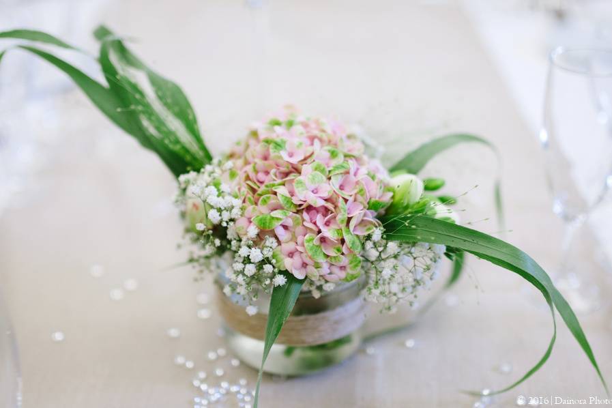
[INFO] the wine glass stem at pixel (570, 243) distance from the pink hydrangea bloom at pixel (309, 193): 29.3 cm
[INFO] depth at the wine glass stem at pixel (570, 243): 84.6 cm
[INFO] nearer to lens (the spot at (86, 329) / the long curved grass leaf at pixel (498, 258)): the long curved grass leaf at pixel (498, 258)
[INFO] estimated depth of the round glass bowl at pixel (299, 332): 71.4 cm
